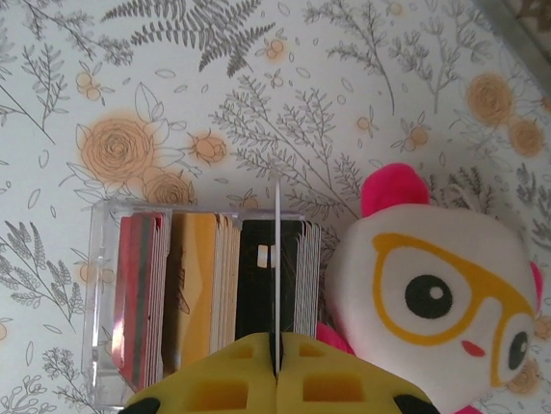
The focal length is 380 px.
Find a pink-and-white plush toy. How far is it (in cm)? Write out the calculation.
Position in the image: (433, 288)
Edges: (339, 244), (525, 358)
Size in pixels = sqrt((525 - 339)^2 + (358 - 244)^2) = 218 px
Physical size ≈ 11.1 cm
Depth = focal length * physical size / size in pixels = 380 * 11.1 / 218 = 19.3 cm
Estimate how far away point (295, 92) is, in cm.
25.5
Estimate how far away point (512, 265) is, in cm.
18.4
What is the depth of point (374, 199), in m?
0.213
